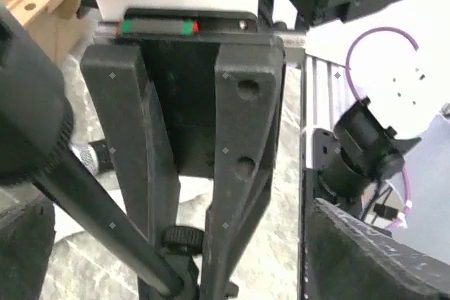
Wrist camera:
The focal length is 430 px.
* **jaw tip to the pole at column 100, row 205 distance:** 0.046 meters
